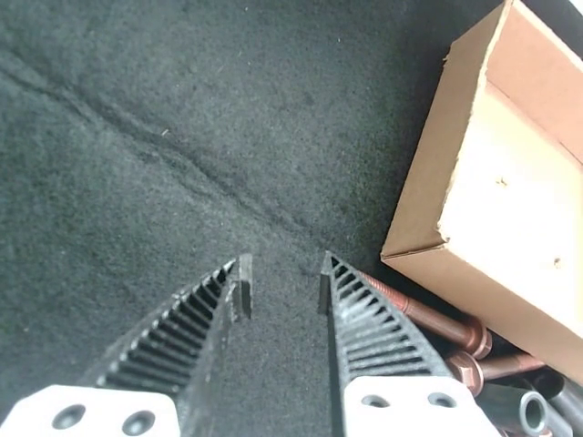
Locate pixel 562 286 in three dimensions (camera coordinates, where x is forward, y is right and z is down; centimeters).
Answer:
(23.0, 15.1, 3.8)

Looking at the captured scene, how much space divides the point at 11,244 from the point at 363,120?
16.1 cm

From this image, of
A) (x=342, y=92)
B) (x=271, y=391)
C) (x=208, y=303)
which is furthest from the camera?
(x=342, y=92)

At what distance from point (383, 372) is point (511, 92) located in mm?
237

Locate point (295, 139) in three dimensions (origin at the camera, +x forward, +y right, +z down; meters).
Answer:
(0.193, 0.001, -0.037)

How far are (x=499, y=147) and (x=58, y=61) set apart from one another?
23.2cm

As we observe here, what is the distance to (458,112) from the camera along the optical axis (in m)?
0.20

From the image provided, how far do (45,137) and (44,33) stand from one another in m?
0.05

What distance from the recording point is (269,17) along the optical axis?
211mm

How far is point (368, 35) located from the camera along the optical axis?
9.21 inches

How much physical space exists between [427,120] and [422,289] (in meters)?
0.10

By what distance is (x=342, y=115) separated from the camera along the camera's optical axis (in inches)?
8.20

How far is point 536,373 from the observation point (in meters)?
0.20

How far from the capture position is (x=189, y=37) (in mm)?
189

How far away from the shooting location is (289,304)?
166mm

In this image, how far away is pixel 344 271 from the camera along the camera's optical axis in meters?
0.12

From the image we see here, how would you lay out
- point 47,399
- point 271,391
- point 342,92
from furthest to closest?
1. point 342,92
2. point 271,391
3. point 47,399

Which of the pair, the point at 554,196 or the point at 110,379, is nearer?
the point at 110,379

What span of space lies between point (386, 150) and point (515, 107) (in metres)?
0.11

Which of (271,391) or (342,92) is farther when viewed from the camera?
(342,92)

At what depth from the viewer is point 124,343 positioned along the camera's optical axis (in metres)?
0.09

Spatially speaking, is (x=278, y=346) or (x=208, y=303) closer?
(x=208, y=303)

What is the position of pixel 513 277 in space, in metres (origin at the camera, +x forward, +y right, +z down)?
(0.217, 0.116, 0.031)
